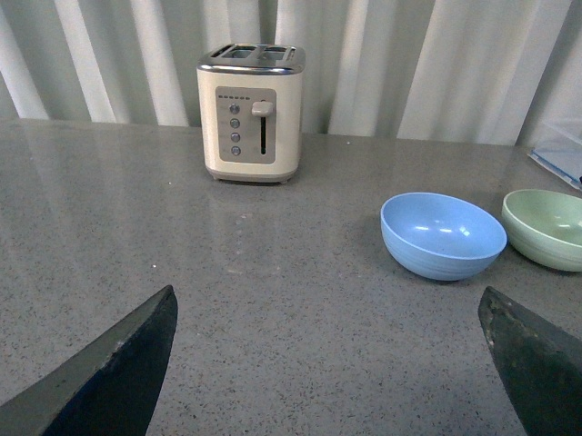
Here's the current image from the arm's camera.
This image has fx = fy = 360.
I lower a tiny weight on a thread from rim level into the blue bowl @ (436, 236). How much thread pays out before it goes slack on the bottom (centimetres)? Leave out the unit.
4.6
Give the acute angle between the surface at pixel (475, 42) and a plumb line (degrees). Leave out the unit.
3
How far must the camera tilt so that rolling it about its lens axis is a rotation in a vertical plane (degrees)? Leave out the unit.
31
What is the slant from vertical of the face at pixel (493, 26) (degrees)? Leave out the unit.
3
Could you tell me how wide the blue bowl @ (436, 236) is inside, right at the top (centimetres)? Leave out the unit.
12.8
